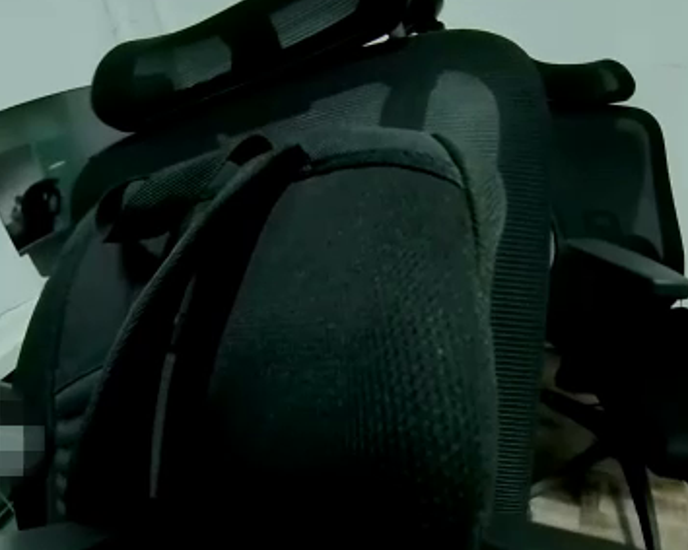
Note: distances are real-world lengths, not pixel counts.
(1) need distance pixel (x=275, y=133) to pixel (x=436, y=92)
Solution: 5.9 inches
(2) Give me the depth of pixel (x=288, y=117).
Solution: 11.0 inches
(3) How far does pixel (x=436, y=92) lie from the point of view of this shot?
Solution: 9.9 inches
